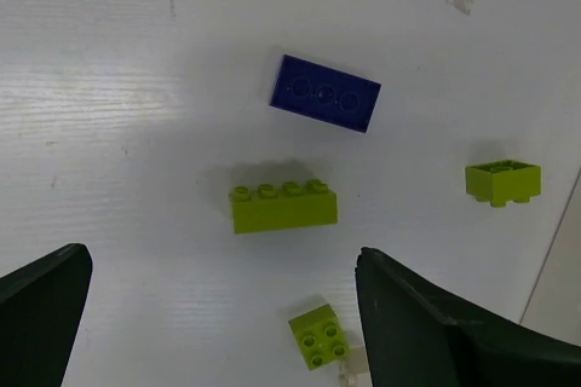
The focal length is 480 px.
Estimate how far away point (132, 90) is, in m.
0.291
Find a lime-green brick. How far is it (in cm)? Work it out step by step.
Pixel: (268, 208)
Opposite edges: (232, 211), (336, 200)
Apparent size = sqrt((336 - 232)**2 + (211 - 200)**2) = 105 px
True size ~ 6.3 cm
Depth = focal length * true size / apparent size = 480 * 6.3 / 105 = 28.8 cm
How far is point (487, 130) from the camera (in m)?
0.316
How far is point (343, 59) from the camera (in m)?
0.298
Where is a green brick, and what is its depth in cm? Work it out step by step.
Pixel: (320, 335)
Opposite edges: (309, 312), (330, 361)
Apparent size = sqrt((330 - 309)**2 + (361 - 312)**2) = 53 px
True size ~ 3.5 cm
Depth = focal length * true size / apparent size = 480 * 3.5 / 53 = 31.7 cm
